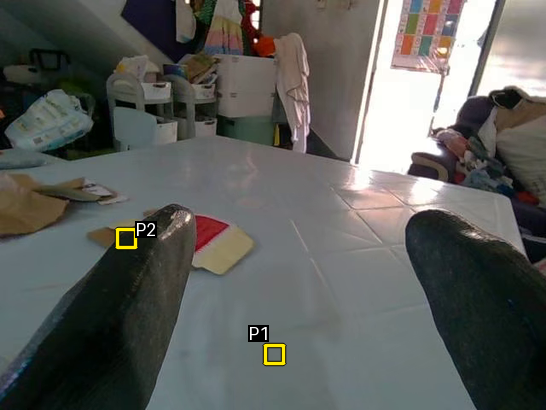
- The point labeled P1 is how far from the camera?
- about 26.4 cm
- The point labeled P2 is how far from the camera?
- about 7.7 cm
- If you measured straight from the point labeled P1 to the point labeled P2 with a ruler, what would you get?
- about 22.0 cm
